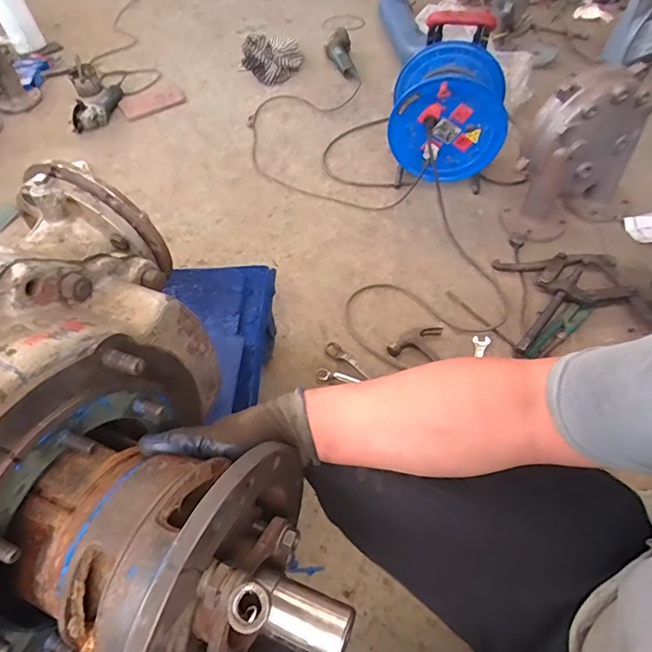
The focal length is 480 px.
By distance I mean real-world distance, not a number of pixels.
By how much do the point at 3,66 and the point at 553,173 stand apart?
1.89 m

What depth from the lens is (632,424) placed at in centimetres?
31.6

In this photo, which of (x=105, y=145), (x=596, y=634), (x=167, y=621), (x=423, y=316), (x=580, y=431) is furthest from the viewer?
(x=105, y=145)

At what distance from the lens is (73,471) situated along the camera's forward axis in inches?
15.94

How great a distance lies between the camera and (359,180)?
1465mm

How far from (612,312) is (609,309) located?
11 millimetres

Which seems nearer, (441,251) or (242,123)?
(441,251)

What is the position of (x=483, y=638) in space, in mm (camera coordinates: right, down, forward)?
(158, 313, 476)

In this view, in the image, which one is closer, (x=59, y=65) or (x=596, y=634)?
(x=596, y=634)

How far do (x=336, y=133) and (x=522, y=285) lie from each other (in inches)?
31.08

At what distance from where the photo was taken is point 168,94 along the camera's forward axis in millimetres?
1788

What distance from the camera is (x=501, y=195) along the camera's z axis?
4.538 ft

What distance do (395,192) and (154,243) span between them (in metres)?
0.90

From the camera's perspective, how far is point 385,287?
1.19 m

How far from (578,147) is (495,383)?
1022 mm

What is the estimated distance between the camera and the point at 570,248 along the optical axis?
3.936 ft

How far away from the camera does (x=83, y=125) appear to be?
1660 mm

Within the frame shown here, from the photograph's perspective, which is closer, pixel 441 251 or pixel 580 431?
pixel 580 431

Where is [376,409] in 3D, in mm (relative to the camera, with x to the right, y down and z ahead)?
(49, 80, 454)

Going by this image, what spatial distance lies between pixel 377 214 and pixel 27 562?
116.7 centimetres

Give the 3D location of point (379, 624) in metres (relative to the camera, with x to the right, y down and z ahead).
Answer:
(0.084, 0.468, 0.747)

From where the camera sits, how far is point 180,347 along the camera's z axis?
1.683ft

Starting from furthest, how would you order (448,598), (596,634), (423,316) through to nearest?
(423,316)
(448,598)
(596,634)
